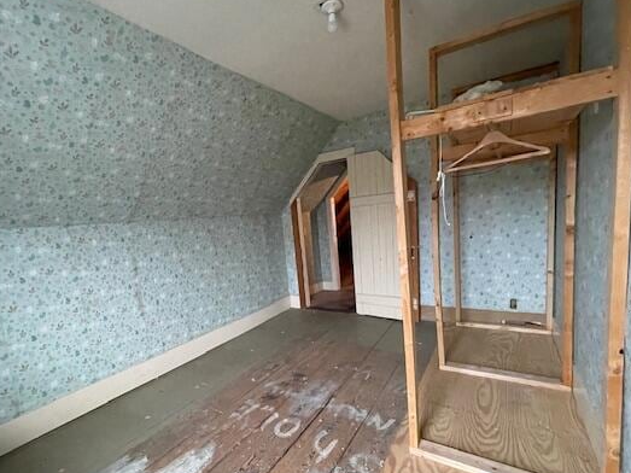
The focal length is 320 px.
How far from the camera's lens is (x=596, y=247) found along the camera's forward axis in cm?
165

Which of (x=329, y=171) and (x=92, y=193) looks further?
(x=329, y=171)

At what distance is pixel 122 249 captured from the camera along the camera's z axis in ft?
8.20

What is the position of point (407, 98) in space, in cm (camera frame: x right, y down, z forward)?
(91, -138, 333)

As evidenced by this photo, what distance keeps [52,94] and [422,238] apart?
10.9 feet

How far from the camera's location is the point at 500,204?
10.5 ft

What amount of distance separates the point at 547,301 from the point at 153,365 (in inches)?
139

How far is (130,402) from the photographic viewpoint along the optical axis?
2262 millimetres

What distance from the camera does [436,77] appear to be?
222 cm

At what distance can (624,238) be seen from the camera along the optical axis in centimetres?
117

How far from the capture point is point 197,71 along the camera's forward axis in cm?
208

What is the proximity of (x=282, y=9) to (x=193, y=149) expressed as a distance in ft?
4.00

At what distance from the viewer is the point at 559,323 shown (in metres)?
2.74

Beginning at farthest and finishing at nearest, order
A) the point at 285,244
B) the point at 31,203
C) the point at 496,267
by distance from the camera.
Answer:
the point at 285,244 → the point at 496,267 → the point at 31,203

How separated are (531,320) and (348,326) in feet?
5.81

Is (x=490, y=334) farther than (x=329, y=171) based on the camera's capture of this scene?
No

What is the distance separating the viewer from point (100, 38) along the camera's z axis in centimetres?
158

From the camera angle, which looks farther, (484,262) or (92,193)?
(484,262)

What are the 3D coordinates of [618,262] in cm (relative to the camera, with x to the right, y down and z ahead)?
(108, 10, 119)

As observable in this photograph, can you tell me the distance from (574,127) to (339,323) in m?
2.66

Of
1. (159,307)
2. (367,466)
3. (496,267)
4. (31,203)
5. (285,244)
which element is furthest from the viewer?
(285,244)

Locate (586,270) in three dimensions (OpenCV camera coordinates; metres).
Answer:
(1.49, 0.20, 1.82)

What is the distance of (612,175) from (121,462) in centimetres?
274
